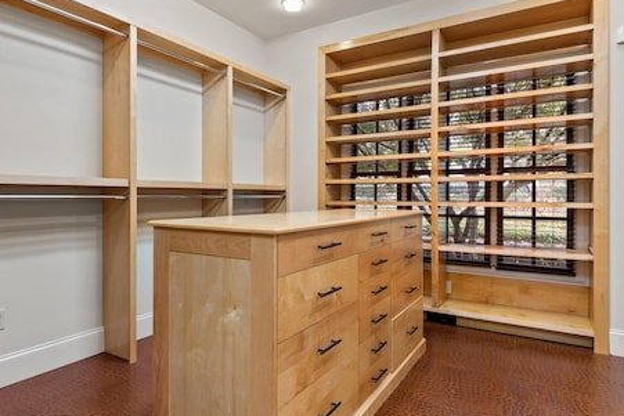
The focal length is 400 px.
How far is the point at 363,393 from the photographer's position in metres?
1.94

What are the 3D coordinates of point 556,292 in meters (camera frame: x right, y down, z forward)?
(1.98, 0.69, 3.48)

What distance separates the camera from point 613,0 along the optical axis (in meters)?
3.00

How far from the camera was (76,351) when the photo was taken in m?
2.54

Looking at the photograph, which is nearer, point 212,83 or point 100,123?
point 100,123

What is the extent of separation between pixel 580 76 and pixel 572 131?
1.39 feet

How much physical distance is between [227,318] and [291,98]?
3305mm

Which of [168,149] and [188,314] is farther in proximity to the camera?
[168,149]

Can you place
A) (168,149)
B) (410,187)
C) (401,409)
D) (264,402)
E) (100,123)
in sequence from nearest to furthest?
(264,402), (401,409), (100,123), (168,149), (410,187)

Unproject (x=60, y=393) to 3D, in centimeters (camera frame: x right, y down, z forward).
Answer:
(-139, 102, 210)

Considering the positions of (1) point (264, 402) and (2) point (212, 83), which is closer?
(1) point (264, 402)

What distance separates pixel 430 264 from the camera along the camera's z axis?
382 centimetres

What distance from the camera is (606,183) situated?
9.85 feet

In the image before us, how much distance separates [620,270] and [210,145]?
3.23 metres

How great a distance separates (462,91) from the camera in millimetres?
3778

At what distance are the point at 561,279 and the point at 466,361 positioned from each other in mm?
1283

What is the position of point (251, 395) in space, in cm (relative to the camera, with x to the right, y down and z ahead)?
(-21, 64, 135)

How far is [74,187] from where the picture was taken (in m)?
2.40

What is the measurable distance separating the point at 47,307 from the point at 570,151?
385 cm

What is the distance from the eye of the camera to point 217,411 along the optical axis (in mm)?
1423

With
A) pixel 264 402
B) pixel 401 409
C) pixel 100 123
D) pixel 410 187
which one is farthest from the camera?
pixel 410 187

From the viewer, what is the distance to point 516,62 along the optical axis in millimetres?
3554

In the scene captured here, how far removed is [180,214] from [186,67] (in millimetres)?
1270
